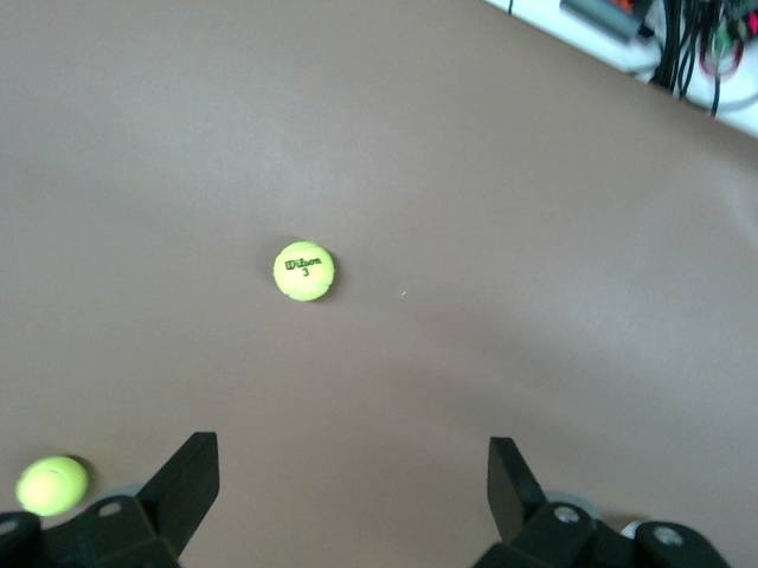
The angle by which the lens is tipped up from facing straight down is 5°.
